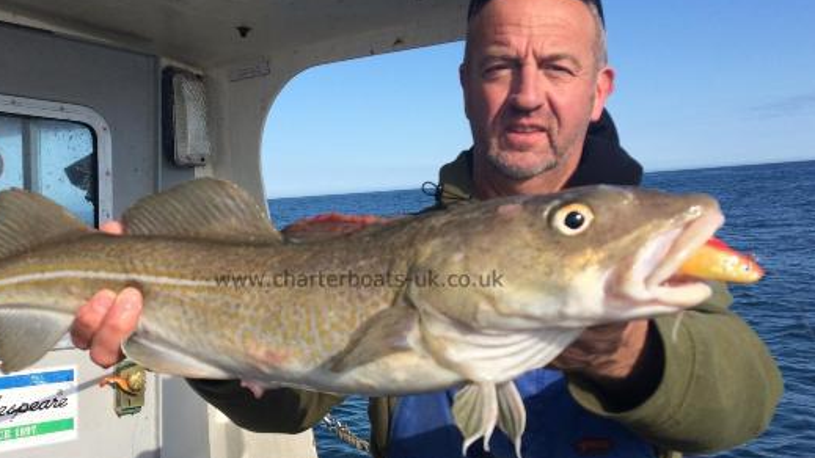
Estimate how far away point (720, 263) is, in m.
0.491
